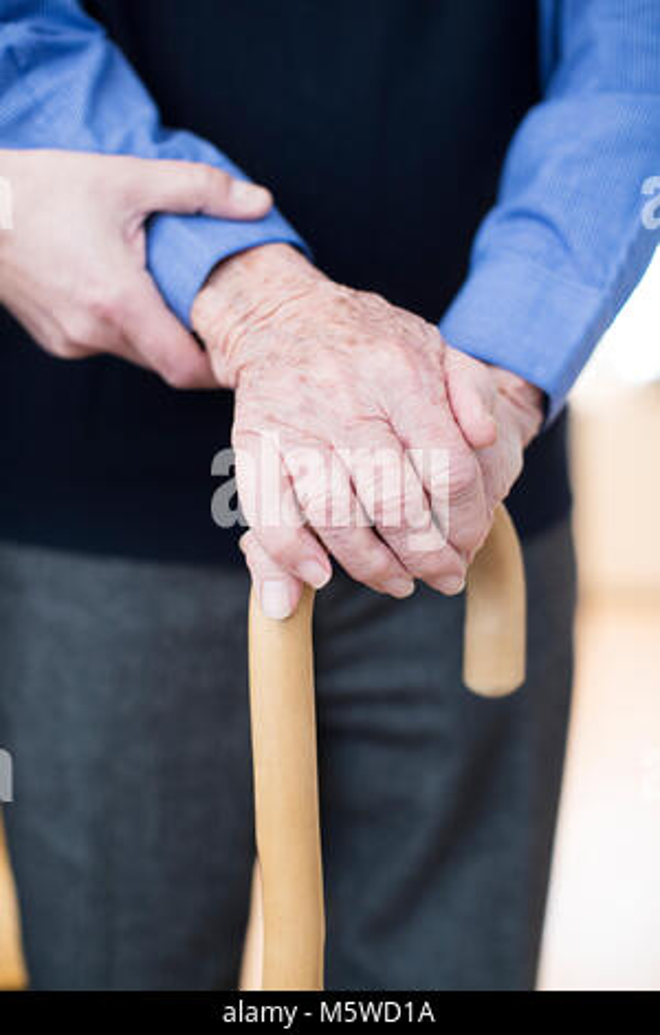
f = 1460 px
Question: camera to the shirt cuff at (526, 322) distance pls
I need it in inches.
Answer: Estimated at 32 in.

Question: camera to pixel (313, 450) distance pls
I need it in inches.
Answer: Estimated at 27 in.

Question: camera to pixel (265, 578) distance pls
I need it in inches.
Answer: Estimated at 27 in.

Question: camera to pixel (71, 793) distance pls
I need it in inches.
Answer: Estimated at 41 in.

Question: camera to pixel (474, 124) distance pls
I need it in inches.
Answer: Estimated at 37 in.

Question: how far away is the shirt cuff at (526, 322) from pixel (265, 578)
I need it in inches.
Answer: Straight line: 9 in.

